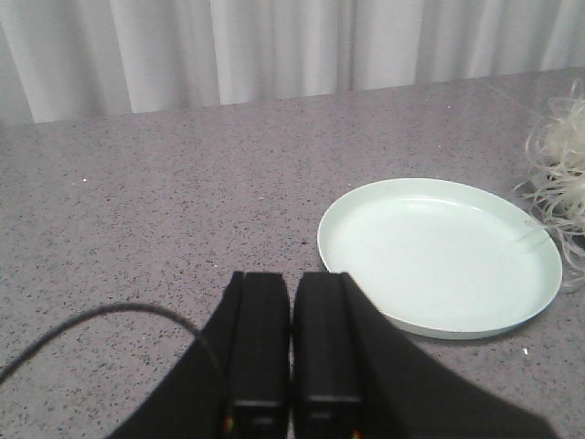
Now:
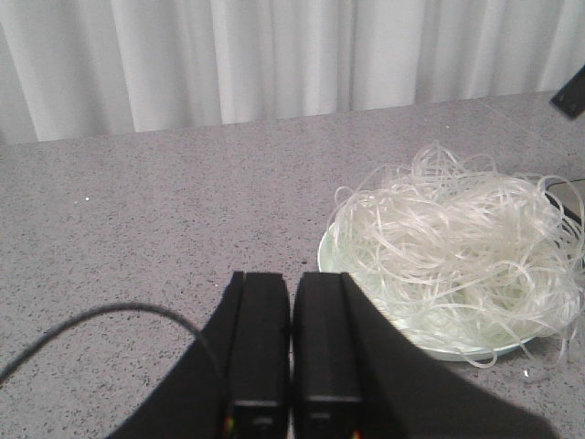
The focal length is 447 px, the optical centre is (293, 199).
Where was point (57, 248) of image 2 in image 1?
[55, 229]
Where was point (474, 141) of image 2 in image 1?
[476, 121]
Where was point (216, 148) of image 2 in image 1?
[214, 129]
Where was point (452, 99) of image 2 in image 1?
[454, 78]
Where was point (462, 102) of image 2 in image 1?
[464, 82]
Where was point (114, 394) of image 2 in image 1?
[115, 373]
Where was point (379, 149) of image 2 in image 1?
[380, 129]
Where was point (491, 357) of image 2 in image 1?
[491, 335]
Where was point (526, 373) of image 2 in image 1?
[526, 351]
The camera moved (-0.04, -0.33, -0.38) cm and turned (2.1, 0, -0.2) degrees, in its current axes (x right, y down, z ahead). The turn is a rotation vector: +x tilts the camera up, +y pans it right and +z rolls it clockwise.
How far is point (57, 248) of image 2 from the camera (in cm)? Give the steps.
In image 1: (55, 229)
Lens distortion: small
Corrected for the turn = (55, 229) rotated by (-2.1, 0, 0.2) degrees = (54, 245)
Parallax in x = 54 - 57 = -3 px, too small to triangulate
Estimated depth: about 42.7 cm
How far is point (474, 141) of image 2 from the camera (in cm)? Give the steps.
In image 1: (476, 121)
Lens distortion: small
Corrected for the turn = (476, 121) rotated by (-2.1, 0, 0.2) degrees = (475, 138)
Parallax in y = 138 - 141 = -3 px, too small to triangulate
Estimated depth: about 63.3 cm
